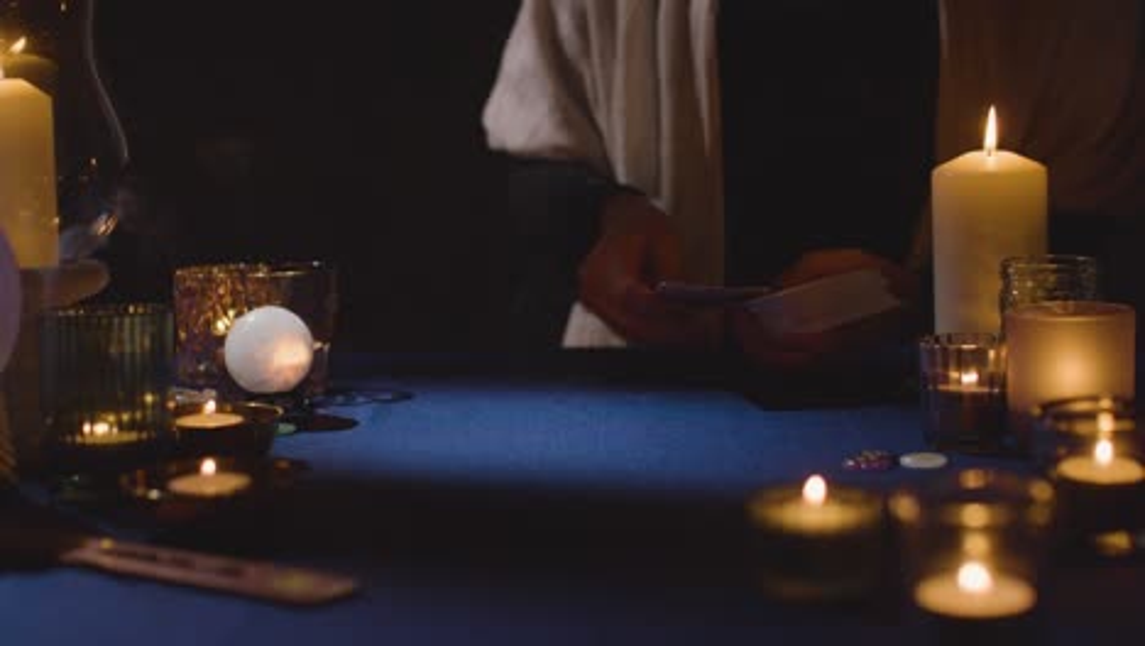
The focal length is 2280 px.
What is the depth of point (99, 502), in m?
1.11
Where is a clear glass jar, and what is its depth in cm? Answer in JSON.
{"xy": [1048, 280], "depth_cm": 130.0}
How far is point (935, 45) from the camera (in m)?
1.93
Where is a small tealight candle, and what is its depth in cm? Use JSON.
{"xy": [818, 539], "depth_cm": 97.4}
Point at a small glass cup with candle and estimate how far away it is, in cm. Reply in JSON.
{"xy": [103, 385], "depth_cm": 117.0}
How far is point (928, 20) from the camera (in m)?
1.93
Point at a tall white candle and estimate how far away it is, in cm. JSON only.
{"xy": [982, 231], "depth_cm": 134.6}
